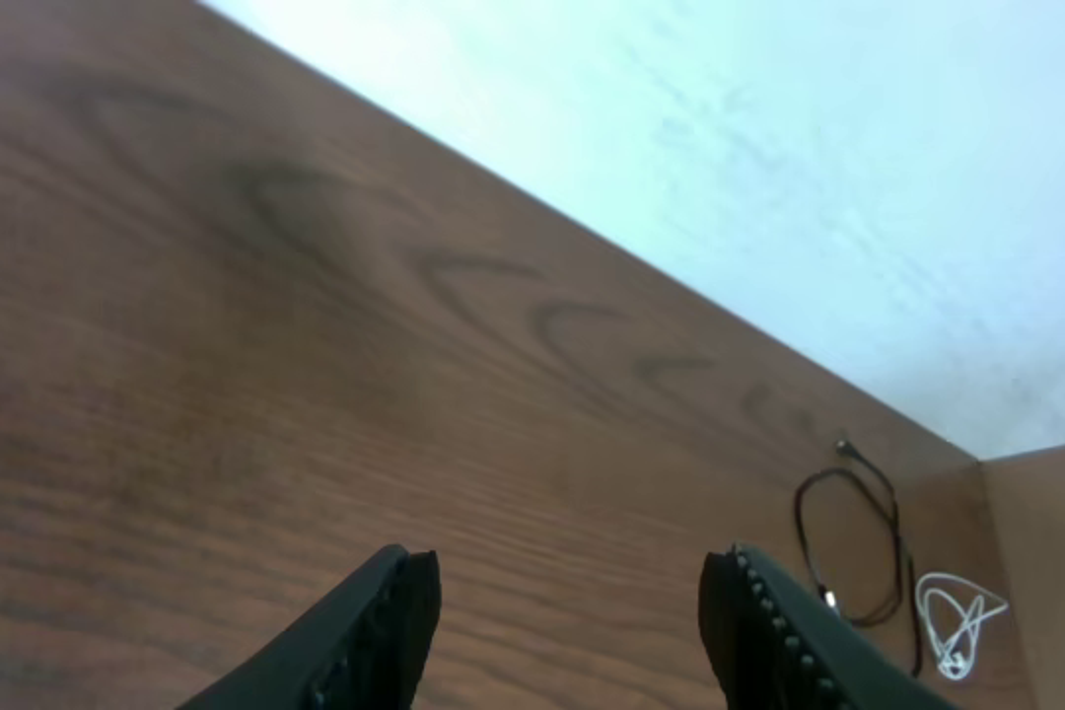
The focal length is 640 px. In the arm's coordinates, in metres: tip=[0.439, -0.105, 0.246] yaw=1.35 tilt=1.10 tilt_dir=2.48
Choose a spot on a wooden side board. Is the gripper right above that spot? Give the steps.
Wooden side board: pixel (302, 355)
Where the gripper would land: (178, 646)
Error right in the picture ≈ 0.021 m
Error up in the picture ≈ 0.142 m
Picture right, in the arm's axes = (cos(yaw), sin(yaw)) = (cos(1.35), sin(1.35)) = (0.219, 0.976)
Picture up, in the arm's axes = (-sin(yaw), cos(yaw)) = (-0.976, 0.219)
Move = error right × picture right + error up × picture up = 0.021 × (0.219, 0.976) + 0.142 × (-0.976, 0.219) = (-0.134, 0.052) m
Goal = tip + move = (0.439, -0.105) + (-0.134, 0.052) = (0.305, -0.053) m
Length of the move = √((-0.134)² + 0.052²) = 0.144 m
Lined up (within 0.02 m)? 0.144 ≥ 0.02, so no
